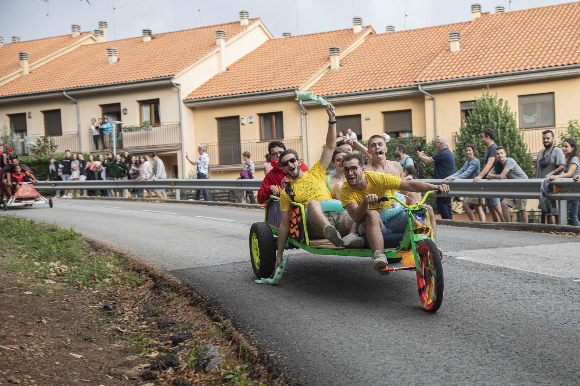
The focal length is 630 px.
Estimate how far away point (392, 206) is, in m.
6.242
